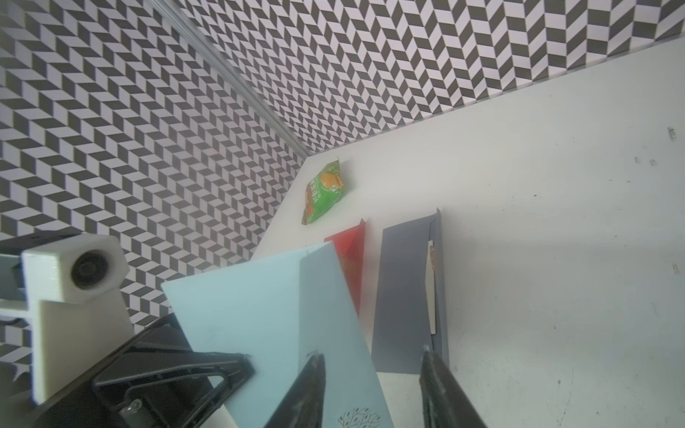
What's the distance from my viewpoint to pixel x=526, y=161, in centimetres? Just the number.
33.5

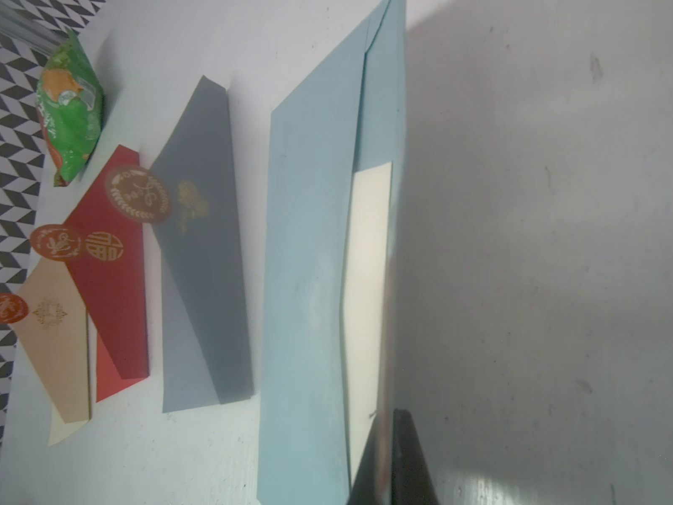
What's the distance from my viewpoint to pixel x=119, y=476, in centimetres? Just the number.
27.1

